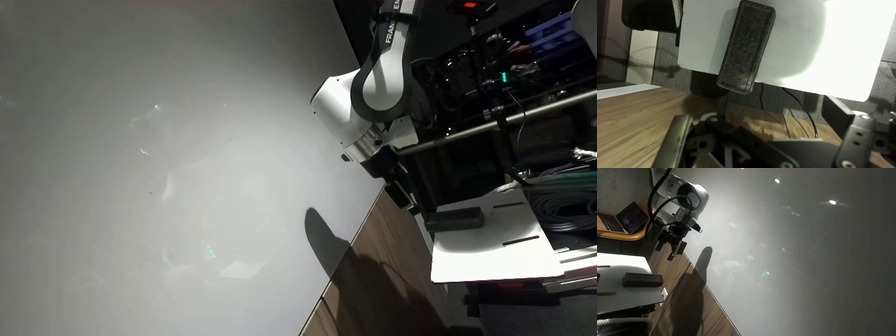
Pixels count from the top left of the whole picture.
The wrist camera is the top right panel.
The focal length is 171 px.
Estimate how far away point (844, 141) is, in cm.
8.7
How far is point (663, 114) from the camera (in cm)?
78.8
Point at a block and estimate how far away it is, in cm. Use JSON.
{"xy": [746, 47], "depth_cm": 24.7}
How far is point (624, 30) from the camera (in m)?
1.28
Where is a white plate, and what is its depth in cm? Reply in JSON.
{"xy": [800, 30], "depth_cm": 25.7}
